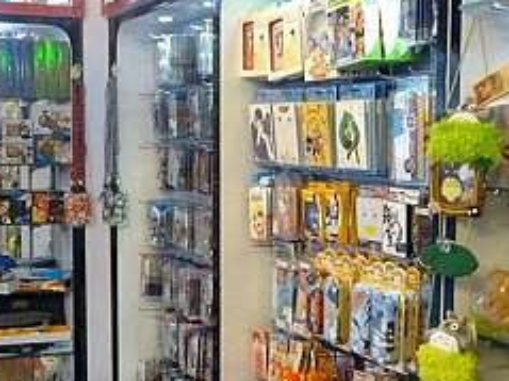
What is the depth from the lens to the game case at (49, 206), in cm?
289.8
